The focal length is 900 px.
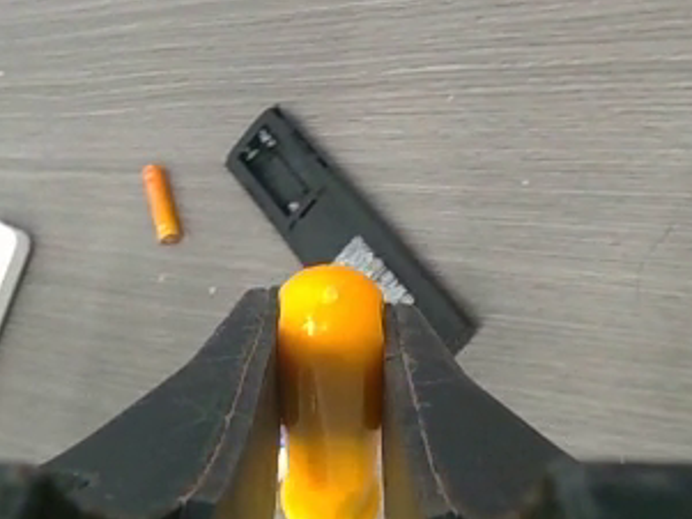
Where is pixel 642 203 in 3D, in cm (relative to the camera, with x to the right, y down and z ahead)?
(10.8, -2.1, 32.8)

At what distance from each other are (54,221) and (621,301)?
318 millimetres

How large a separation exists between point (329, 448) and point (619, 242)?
0.22 metres

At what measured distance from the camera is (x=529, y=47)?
364 mm

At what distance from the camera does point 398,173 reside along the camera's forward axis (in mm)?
387

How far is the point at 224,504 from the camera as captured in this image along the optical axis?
6.9 cm

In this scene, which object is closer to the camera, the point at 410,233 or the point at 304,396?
the point at 304,396

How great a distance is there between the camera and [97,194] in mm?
488

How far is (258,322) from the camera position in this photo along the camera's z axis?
12.8 cm

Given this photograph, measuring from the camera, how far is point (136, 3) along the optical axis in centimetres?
50.2

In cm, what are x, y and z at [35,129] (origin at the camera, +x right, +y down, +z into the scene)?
(-18.3, -7.7, 52.8)

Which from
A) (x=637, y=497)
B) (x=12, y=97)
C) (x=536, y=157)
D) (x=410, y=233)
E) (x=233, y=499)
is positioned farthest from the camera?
(x=12, y=97)

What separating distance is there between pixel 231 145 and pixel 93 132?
103 mm

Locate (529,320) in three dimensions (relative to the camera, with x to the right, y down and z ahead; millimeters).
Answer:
(70, 23, 343)

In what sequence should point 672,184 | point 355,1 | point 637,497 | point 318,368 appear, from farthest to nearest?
1. point 355,1
2. point 672,184
3. point 318,368
4. point 637,497

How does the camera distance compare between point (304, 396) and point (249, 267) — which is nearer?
point (304, 396)

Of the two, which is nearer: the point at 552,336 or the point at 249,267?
the point at 552,336

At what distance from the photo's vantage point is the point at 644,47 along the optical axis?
0.34 m

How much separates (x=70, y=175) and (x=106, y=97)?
4.8 centimetres

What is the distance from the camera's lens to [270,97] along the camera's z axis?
43.5 cm

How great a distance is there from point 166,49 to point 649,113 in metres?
0.26

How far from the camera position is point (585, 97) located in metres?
0.35

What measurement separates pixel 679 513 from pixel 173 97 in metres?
0.46
